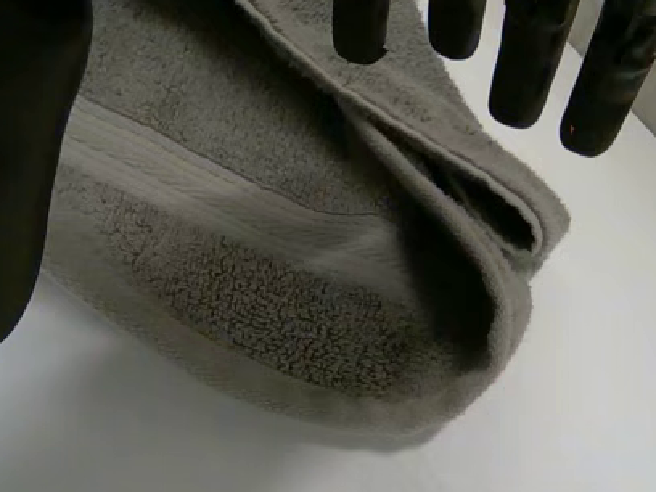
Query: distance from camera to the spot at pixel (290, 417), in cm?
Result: I'd say 32.8 centimetres.
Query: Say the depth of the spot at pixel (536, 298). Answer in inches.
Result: It's roughly 17.3 inches from the lens.
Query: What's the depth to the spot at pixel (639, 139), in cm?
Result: It's 62.2 centimetres away.
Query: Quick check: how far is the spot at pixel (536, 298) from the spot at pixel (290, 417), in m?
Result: Roughly 0.206 metres.
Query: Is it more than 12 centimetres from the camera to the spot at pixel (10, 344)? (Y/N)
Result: Y
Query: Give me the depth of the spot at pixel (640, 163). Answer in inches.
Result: Looks like 23.5 inches.
